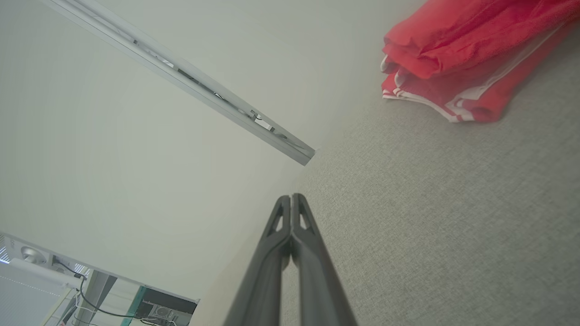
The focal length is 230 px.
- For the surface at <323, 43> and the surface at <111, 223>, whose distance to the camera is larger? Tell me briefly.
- The farther one is the surface at <111, 223>.
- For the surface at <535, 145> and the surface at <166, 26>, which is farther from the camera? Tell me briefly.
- Looks like the surface at <166, 26>.
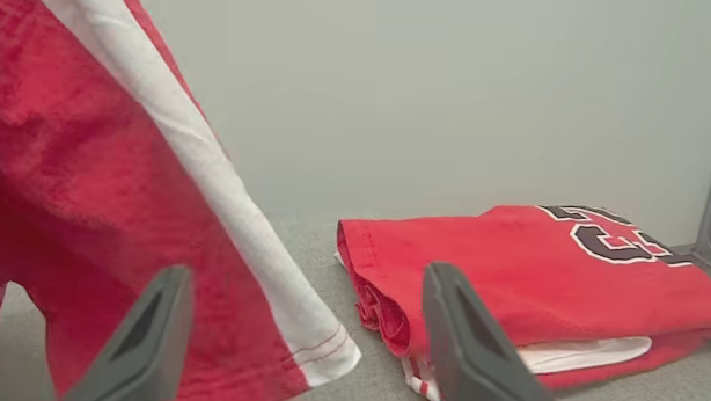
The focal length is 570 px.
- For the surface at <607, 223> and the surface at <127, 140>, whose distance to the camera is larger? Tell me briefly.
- The farther one is the surface at <607, 223>.
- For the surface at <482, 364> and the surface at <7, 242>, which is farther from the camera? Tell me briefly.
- Looks like the surface at <7, 242>.
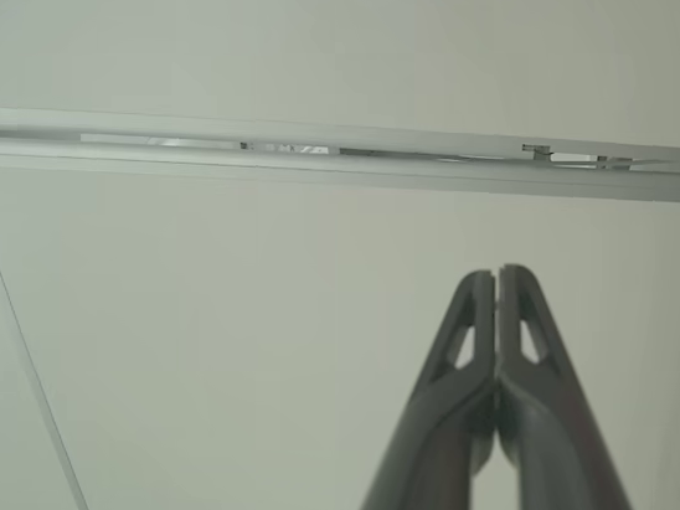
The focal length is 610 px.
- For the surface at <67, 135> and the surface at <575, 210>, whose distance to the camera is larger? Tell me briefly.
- The farther one is the surface at <67, 135>.
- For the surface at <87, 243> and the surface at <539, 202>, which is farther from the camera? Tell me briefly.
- Looks like the surface at <87, 243>.
